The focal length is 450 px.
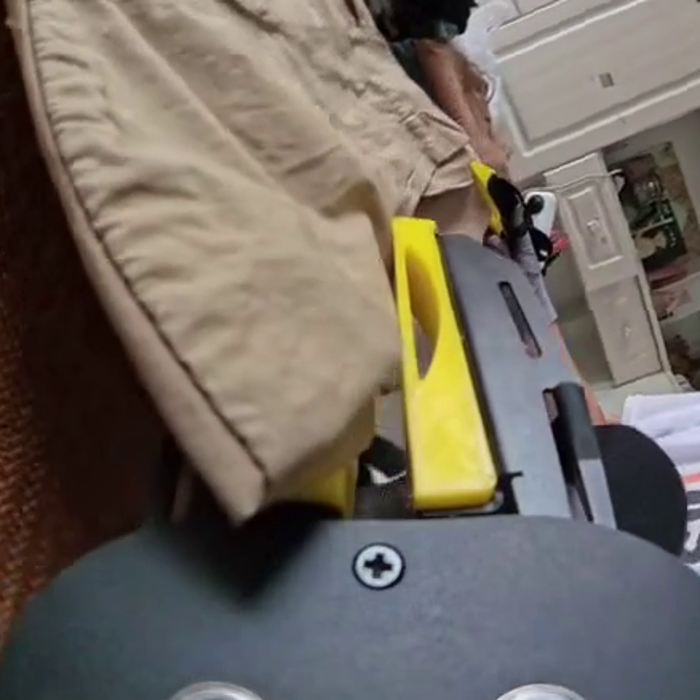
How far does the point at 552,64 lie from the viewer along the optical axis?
201.4 cm

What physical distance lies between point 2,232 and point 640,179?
12.555 feet

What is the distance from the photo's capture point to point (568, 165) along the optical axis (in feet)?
7.211

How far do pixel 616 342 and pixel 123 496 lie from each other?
3.010 meters

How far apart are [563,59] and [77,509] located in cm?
278.3

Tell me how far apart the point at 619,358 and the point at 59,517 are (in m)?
3.112

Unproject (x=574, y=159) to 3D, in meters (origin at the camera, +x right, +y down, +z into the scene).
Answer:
(1.299, -1.038, 2.206)

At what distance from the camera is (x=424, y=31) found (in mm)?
1214

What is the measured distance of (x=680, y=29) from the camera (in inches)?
64.98

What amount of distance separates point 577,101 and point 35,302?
2712 millimetres

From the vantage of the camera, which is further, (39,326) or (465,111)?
(465,111)

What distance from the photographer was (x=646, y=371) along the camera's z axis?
8.751ft

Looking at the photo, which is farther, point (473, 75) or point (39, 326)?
point (473, 75)

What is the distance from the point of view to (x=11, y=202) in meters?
0.216

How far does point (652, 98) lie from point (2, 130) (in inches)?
112.72

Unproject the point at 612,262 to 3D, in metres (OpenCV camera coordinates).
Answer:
(1.533, -0.436, 2.318)

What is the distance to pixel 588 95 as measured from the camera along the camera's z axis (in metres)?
2.021

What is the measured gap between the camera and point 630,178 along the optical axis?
2894mm

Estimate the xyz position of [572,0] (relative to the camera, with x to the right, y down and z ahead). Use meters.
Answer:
(1.278, -1.902, 1.801)

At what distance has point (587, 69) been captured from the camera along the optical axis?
1.958 metres
